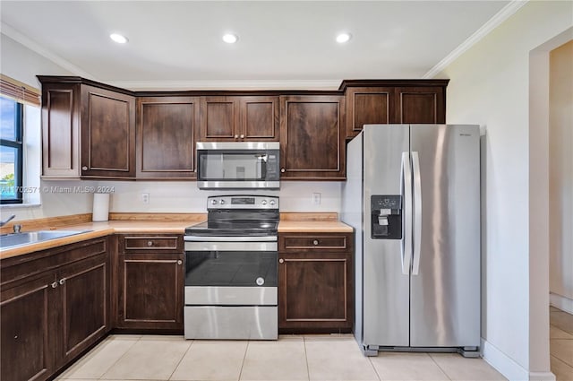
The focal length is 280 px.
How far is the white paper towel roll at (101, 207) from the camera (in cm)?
292.8
